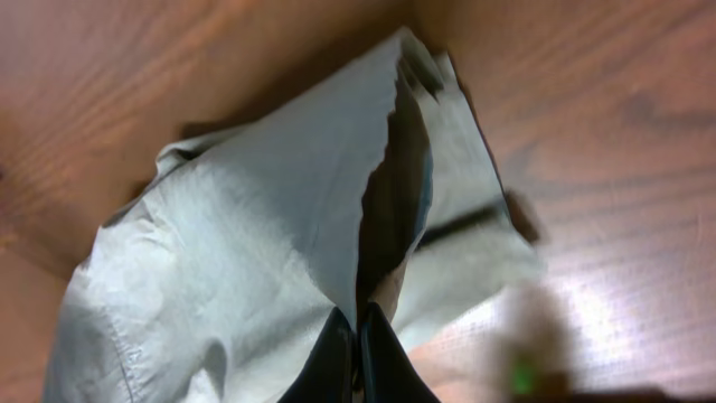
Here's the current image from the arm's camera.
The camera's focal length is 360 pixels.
From where this photo was taken, how far away is the spot at pixel x=649, y=374?
Options: 0.127 m | 0.067 m | 0.241 m
0.241 m
From where this photo was taken, how far away is the spot at pixel x=295, y=67?
Options: 0.153 m | 0.273 m | 0.486 m | 0.086 m
0.273 m
From where this photo was taken, how far away is the spot at pixel x=554, y=18?
Options: 0.366 m | 0.202 m
0.202 m
